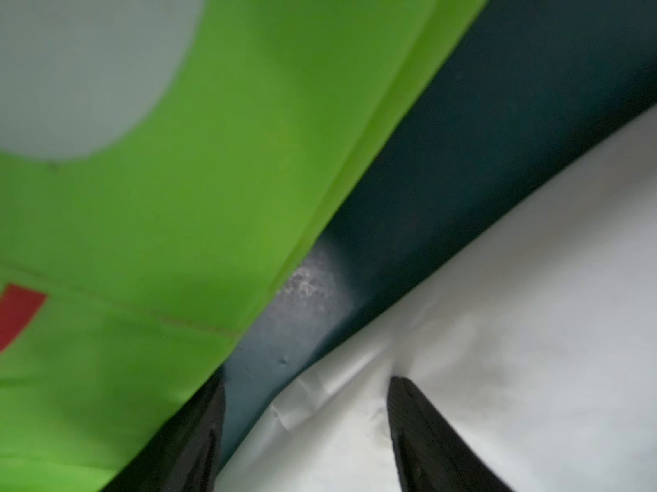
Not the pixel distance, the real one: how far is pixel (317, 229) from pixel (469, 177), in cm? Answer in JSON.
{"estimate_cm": 4.4}
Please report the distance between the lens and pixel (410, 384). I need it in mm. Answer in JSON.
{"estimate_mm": 90}
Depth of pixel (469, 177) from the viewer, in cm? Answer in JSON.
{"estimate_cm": 7.9}
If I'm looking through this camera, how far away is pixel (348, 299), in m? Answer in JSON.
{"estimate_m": 0.092}
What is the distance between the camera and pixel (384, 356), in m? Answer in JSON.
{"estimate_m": 0.098}
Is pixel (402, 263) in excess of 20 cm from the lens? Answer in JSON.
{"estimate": false}
